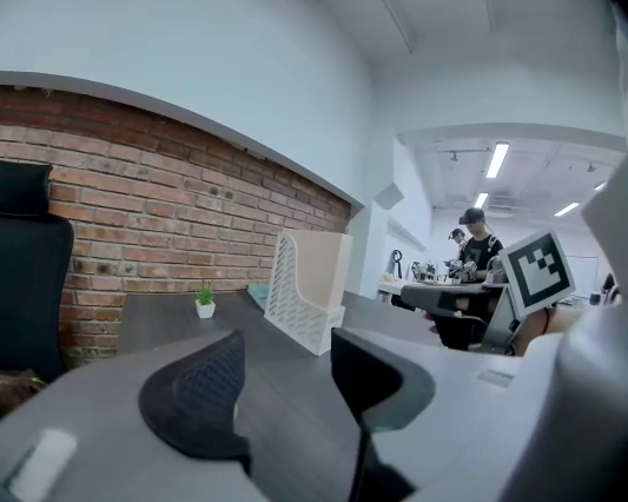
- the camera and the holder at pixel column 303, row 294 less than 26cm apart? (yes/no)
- No.
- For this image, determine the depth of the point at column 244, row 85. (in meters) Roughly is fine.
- It's about 0.52m away.
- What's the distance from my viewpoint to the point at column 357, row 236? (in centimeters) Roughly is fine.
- Depth: 148cm.
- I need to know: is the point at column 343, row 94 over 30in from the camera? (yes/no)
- Yes.
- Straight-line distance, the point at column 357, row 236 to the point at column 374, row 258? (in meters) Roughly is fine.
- Roughly 0.27m in a straight line.
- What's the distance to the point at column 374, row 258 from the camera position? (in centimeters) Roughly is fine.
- 156cm or so.
